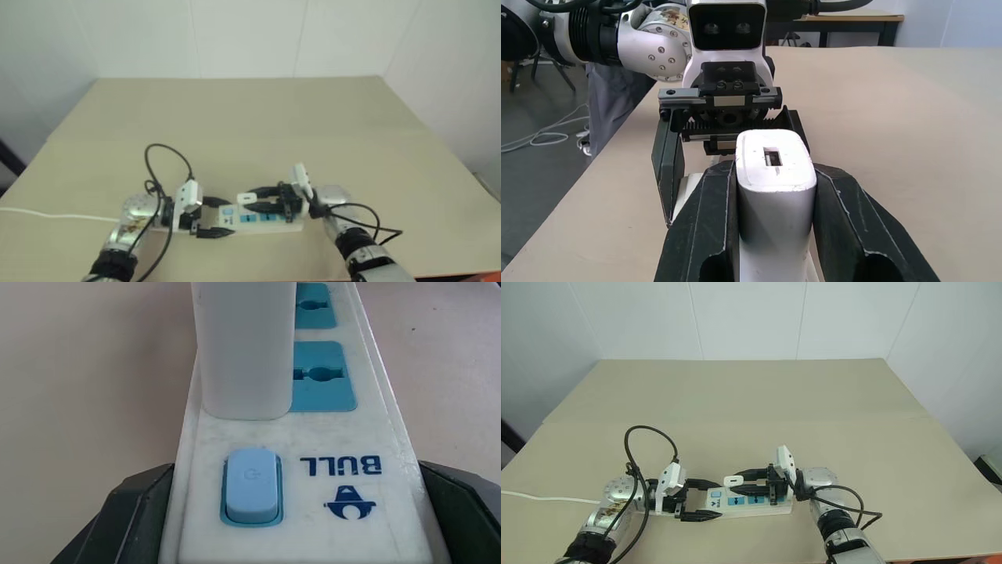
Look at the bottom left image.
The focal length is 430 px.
> is the blue rocker switch located at 250,488 over 1 in wide
No.
> For this image, determine the depth of the power strip located at 360,409. Measure in inches.
4.5 in.
> What's the distance from my viewpoint to the white charger located at 244,303, in inches?
3.5 in.
